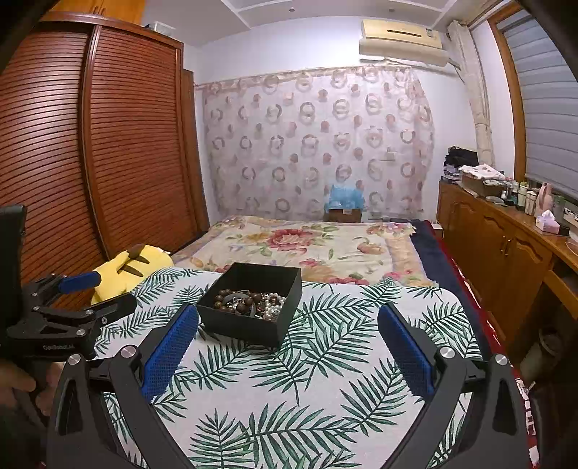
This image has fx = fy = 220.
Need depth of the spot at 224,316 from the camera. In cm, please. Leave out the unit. 28.5
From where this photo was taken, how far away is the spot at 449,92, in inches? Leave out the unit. 53.7
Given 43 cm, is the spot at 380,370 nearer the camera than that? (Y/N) Y
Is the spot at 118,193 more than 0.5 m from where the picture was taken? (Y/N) Y
